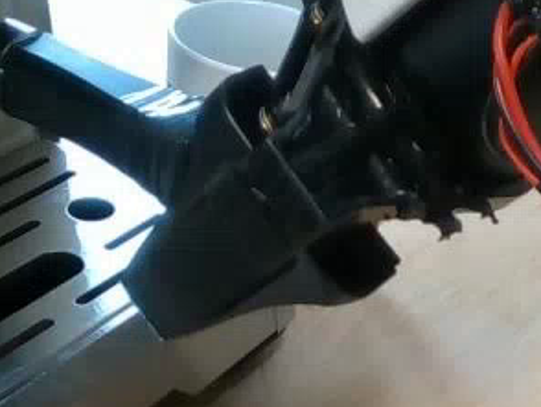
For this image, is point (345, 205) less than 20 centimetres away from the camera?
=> no
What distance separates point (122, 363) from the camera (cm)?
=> 39.0 centimetres
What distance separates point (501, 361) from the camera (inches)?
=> 19.3 inches
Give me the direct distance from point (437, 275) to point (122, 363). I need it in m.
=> 0.205 metres
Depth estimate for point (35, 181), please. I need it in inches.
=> 18.5 inches
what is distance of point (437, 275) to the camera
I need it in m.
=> 0.544 metres
